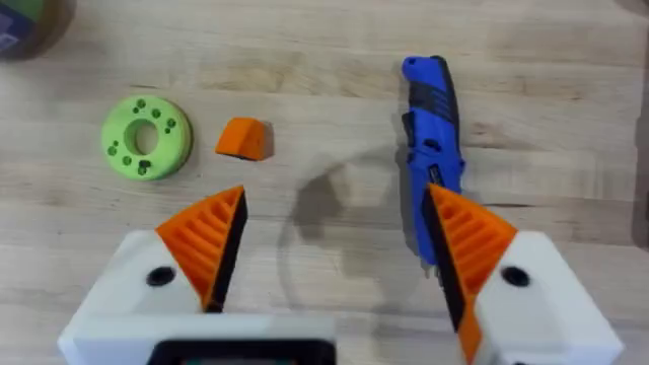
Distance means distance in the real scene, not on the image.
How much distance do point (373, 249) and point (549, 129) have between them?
223 mm

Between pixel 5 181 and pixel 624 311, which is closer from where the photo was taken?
pixel 624 311

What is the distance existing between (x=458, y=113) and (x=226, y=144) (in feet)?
0.75

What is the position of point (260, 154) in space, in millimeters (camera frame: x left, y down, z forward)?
(70, -23, 375)

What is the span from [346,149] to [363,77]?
79mm

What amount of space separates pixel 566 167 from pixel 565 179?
1.3 cm

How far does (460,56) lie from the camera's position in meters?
0.39

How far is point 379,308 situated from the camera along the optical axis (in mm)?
391

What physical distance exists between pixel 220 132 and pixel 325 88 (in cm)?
12.2

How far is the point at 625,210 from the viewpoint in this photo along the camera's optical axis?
0.38 meters

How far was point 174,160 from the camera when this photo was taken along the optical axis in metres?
0.38

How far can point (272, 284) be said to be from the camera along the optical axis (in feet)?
1.30

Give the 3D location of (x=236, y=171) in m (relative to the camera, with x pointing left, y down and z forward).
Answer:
(0.099, -0.006, 0.400)

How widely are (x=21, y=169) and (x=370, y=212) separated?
0.39m

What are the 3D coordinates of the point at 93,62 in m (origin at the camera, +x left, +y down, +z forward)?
(0.260, -0.127, 0.410)

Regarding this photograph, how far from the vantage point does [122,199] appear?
0.41 meters

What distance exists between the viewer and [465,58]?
393 mm

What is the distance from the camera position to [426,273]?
38.9 centimetres

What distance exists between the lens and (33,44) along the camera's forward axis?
0.41 metres
